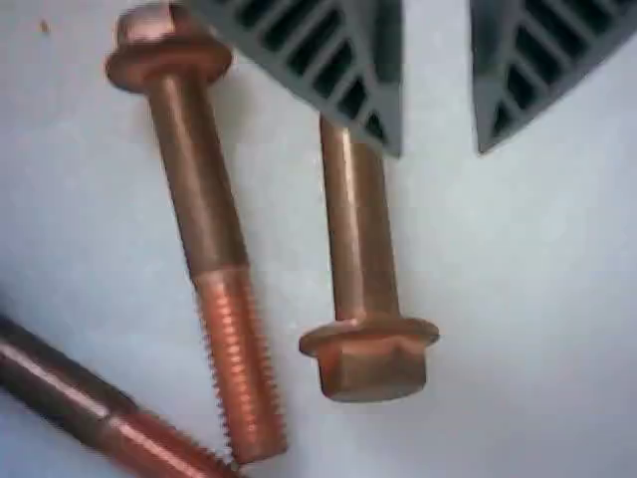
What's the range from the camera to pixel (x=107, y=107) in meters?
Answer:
Around 0.156 metres
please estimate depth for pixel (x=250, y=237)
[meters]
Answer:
Around 0.167 metres
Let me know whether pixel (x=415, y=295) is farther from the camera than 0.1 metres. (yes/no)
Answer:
Yes
